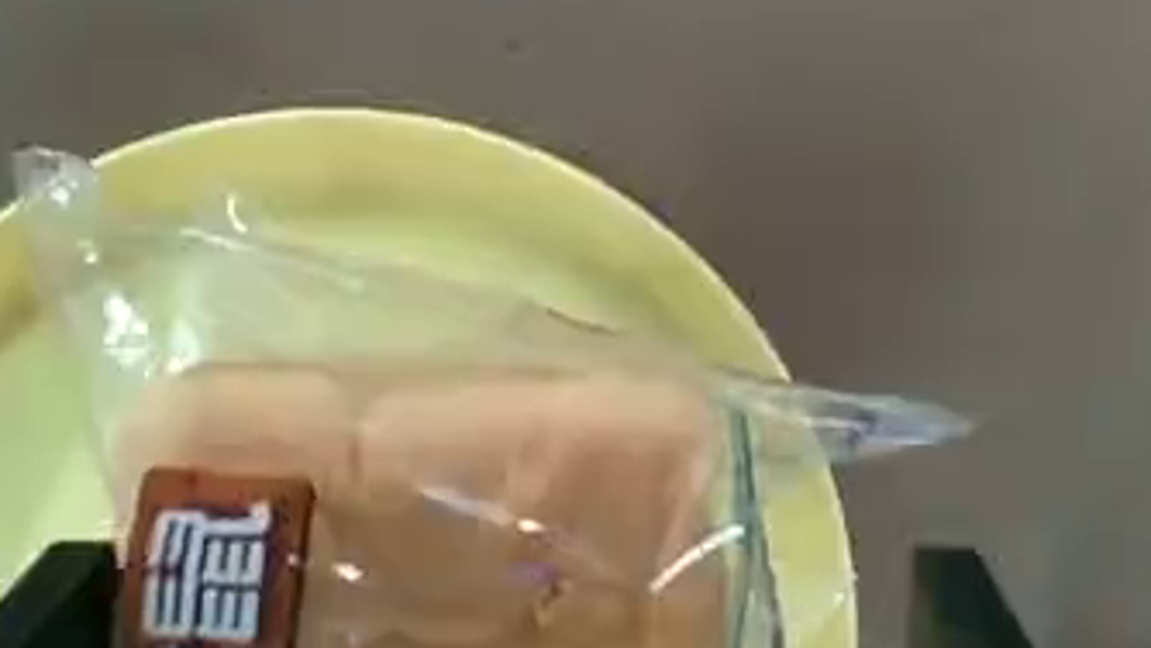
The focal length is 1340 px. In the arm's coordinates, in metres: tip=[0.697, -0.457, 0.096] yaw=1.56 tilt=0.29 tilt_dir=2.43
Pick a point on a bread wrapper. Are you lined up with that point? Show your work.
Bread wrapper: pixel (439, 429)
Spot straight below the gripper: (524, 566)
Offset right in the image ≈ -0.011 m
Offset up in the image ≈ 0.017 m
Image right, in the arm's axes = (cos(yaw), sin(yaw)) = (cos(1.56), sin(1.56)) = (0.011, 1.000)
Image up, in the arm's axes = (-sin(yaw), cos(yaw)) = (-1.000, 0.011)
Move = offset right × image right + offset up × image up = -0.011 × (0.011, 1.000) + 0.017 × (-1.000, 0.011) = (-0.017, -0.011) m
New position = tip + move = (0.697, -0.457) + (-0.017, -0.011) = (0.680, -0.468) m
Distance to move = √((-0.017)² + (-0.011)²) = 0.02025 m
Lined up (within 0.02 m)? 0.02025 ≥ 0.02, so no
